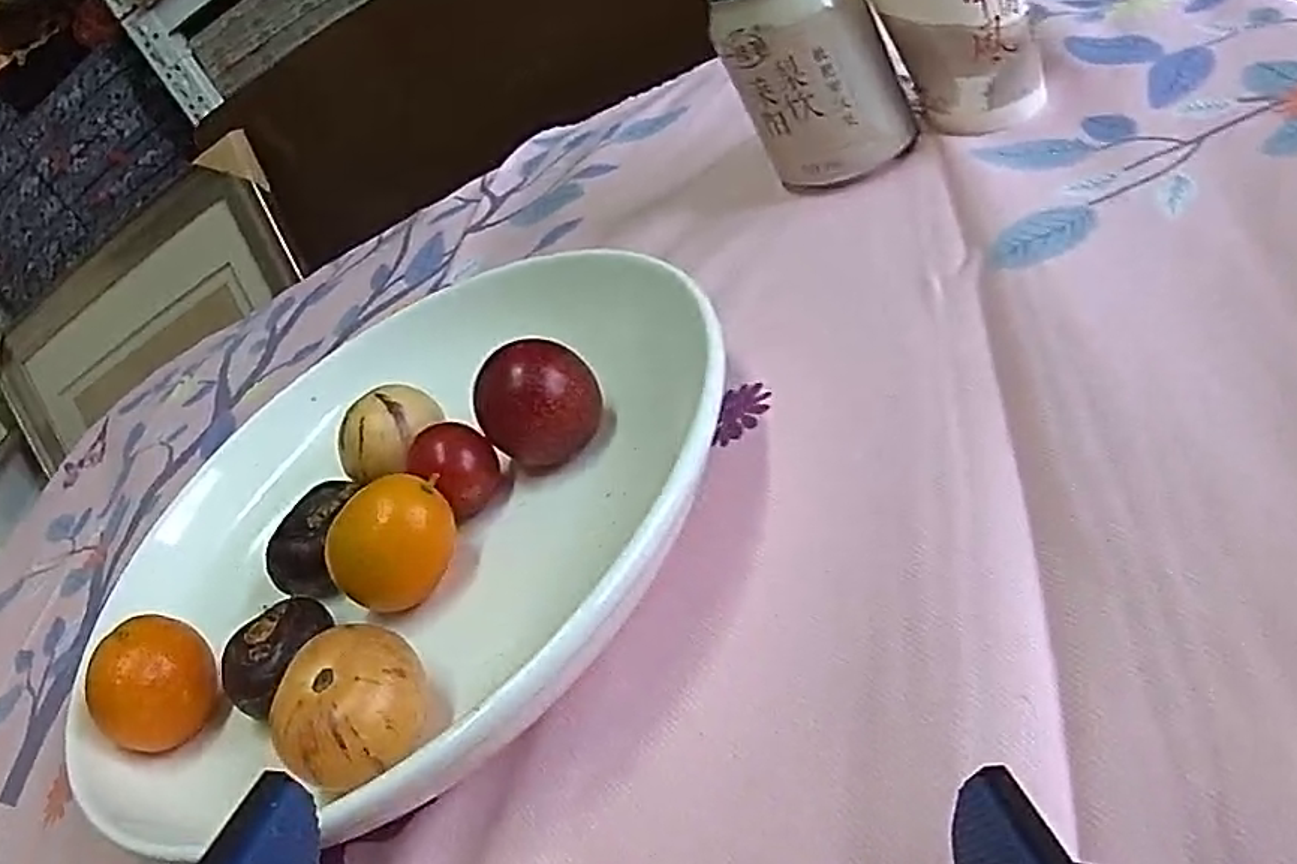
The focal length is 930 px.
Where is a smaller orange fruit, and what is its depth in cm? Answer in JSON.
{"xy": [388, 544], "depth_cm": 25.0}
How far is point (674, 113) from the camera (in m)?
0.486
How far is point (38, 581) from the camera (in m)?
0.501
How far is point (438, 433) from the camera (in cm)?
27.8
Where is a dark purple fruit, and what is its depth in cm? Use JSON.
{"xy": [255, 659], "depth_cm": 25.2}
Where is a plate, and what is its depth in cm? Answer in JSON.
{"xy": [554, 563], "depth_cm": 25.5}
